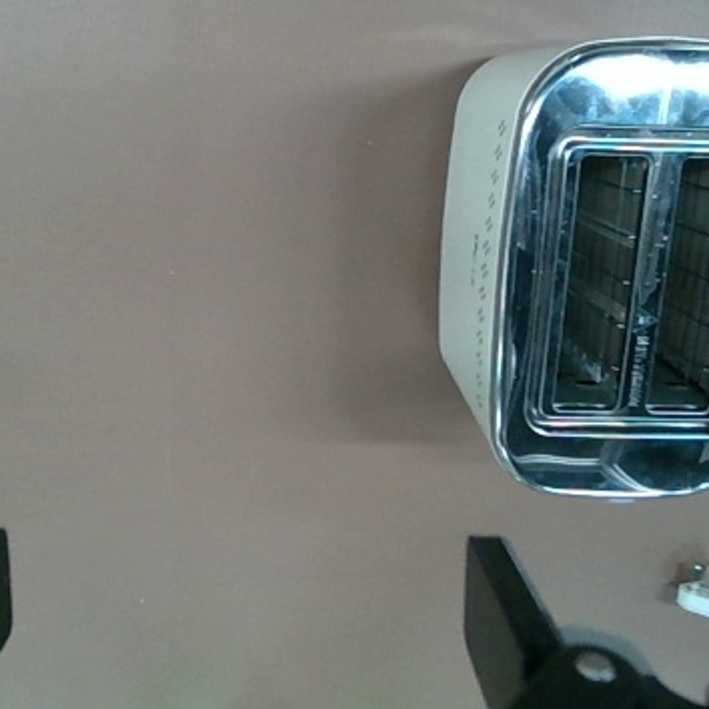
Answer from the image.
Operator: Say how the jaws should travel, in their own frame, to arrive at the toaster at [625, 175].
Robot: Right by 18.6 cm, up by 8.1 cm, forward by 25.0 cm.
